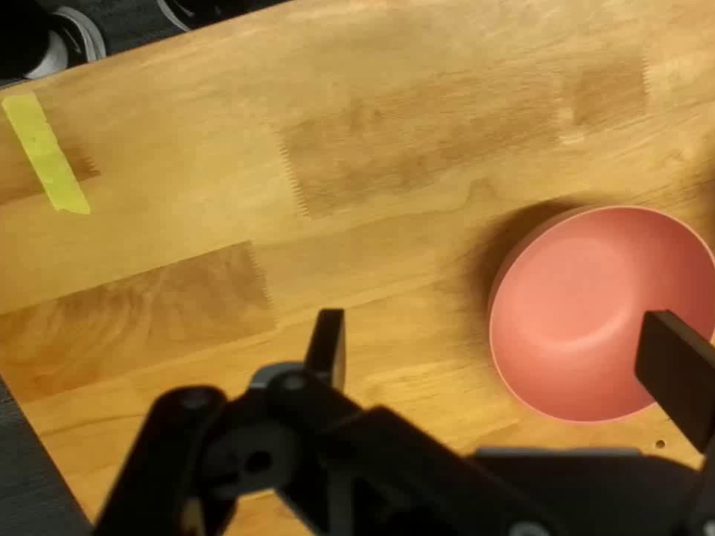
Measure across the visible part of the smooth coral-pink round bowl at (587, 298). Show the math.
Actual span ≈ 17.8 cm
Edges: (518, 398), (677, 220)
Apparent span = sqrt((677 - 518)^2 + (398 - 220)^2) = 239 px
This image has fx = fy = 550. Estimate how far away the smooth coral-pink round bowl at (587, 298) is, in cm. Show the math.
Distance = focal length * actual span / apparent span = 550 * 17.8 / 239 = 41.0 cm
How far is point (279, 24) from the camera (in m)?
0.375
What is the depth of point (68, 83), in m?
0.377
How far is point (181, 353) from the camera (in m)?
0.447
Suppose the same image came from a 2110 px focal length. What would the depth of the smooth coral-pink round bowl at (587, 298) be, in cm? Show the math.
Distance = focal length * actual span / apparent span = 2110 * 17.8 / 239 = 157.1 cm
